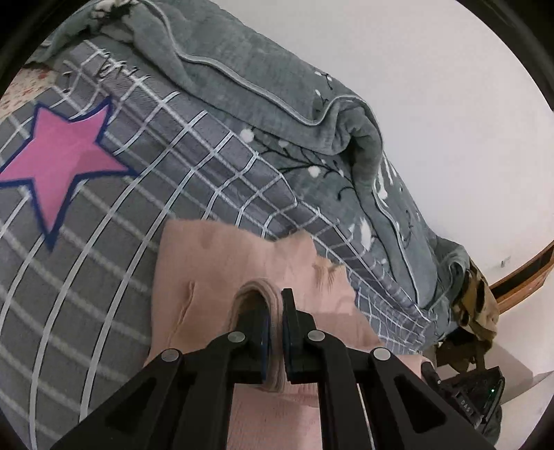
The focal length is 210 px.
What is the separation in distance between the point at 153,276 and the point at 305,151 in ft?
0.849

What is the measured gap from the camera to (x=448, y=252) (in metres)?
0.608

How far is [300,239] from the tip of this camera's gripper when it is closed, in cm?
18.2

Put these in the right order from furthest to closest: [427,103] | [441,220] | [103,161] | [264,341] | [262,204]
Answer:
[441,220], [427,103], [262,204], [103,161], [264,341]

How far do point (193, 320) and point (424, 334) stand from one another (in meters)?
0.719

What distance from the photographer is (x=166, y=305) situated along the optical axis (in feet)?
0.467

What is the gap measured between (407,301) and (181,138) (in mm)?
561

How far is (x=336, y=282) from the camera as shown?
13.02 inches

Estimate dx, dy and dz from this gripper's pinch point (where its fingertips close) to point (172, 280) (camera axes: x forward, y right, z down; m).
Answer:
(0.025, -0.081, -0.002)

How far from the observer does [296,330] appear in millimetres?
86

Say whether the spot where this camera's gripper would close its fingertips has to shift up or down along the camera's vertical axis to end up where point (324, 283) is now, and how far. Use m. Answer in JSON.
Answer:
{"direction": "down", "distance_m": 0.030}

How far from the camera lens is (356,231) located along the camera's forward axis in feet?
1.170

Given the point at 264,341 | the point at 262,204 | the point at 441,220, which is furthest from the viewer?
the point at 441,220

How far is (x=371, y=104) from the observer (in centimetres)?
51.1

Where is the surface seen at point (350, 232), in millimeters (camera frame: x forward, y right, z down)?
(345, 130, -14)

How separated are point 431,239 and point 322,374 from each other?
35.23 inches

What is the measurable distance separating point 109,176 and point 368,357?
9.18 inches

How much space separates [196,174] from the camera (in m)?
0.239

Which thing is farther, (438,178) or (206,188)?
(438,178)

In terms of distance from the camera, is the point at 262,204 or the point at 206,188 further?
the point at 262,204

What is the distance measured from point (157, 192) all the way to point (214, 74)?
0.163m

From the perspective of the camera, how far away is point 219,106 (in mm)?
222

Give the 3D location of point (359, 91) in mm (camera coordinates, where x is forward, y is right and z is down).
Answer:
(494, 261, -453)

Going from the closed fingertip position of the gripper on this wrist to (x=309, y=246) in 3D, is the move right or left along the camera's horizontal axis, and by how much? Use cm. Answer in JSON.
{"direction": "right", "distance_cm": 5.2}

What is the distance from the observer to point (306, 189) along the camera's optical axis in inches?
11.67

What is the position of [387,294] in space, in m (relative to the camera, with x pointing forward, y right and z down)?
(0.423, 0.257, 0.121)

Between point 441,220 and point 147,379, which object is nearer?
point 147,379
